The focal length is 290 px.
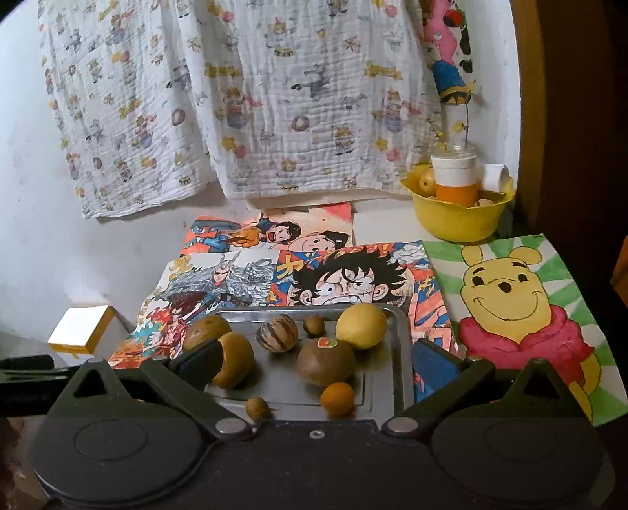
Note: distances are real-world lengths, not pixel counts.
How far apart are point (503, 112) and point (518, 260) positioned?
326 mm

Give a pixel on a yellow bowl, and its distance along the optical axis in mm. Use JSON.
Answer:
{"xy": [457, 223], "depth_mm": 445}

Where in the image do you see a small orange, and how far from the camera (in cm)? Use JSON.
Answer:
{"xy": [337, 396], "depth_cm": 28.0}

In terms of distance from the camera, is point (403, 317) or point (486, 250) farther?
point (486, 250)

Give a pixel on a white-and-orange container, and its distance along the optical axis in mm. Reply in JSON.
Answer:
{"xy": [455, 182], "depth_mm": 443}

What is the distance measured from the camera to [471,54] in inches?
15.95

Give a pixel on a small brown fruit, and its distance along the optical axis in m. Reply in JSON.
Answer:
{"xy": [257, 408], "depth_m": 0.285}

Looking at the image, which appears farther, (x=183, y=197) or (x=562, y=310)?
(x=183, y=197)

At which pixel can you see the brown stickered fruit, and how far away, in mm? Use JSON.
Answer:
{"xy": [325, 361], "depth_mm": 304}

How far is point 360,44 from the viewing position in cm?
41.7

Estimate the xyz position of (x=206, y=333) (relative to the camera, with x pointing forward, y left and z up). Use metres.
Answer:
(0.363, 0.146, -0.086)

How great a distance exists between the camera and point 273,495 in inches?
1.45

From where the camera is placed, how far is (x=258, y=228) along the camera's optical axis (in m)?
0.65

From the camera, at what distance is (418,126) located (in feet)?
1.64

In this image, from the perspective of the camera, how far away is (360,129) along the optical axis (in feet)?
1.72

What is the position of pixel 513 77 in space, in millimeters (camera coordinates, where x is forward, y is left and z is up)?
(387, -390, 378)

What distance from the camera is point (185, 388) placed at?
0.224ft

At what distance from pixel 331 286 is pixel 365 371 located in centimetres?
17.0

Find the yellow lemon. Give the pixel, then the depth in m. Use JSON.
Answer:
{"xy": [361, 325], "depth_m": 0.336}

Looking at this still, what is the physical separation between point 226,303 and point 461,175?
45.1 cm

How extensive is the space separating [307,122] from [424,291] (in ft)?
1.25

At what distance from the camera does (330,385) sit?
0.29 meters

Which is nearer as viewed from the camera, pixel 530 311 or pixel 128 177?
pixel 530 311
